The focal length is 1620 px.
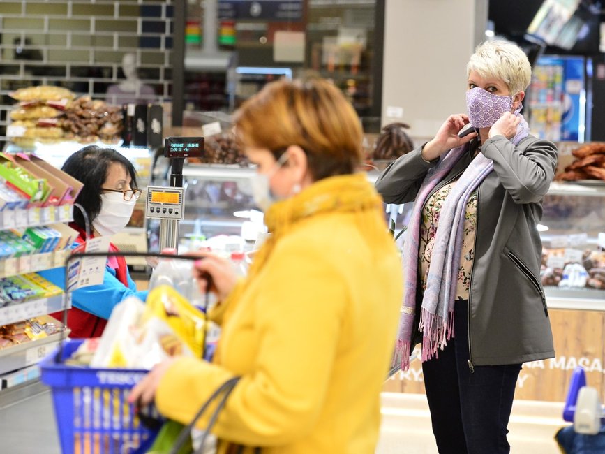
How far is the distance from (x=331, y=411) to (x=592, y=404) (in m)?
0.62

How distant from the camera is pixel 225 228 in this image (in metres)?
9.87

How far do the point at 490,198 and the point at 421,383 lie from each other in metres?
3.84

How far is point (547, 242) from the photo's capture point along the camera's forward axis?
387 inches

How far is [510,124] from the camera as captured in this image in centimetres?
543

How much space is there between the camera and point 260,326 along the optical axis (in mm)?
2730

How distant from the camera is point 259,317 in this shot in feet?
9.00

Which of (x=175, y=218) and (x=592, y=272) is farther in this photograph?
(x=592, y=272)

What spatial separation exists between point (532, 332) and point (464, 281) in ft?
1.06

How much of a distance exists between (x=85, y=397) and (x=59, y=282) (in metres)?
2.34

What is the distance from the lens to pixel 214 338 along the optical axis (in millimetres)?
3586

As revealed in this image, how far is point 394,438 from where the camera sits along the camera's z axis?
838cm

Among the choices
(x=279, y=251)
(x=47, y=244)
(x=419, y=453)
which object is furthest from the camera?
(x=419, y=453)

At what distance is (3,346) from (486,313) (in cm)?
155

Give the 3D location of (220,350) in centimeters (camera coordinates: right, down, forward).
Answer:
(-15, 23, 299)

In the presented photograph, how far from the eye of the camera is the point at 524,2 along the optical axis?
1792cm

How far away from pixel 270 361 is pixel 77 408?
55cm

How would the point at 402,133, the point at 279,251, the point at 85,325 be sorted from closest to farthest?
the point at 279,251, the point at 85,325, the point at 402,133

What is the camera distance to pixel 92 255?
3336 millimetres

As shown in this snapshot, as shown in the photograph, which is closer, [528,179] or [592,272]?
[528,179]

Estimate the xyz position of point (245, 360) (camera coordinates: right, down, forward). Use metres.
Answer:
(-0.10, 0.24, 2.88)

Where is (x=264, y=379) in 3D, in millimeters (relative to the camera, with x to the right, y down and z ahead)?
(-63, 252, 2680)

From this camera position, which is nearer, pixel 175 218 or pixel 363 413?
pixel 363 413
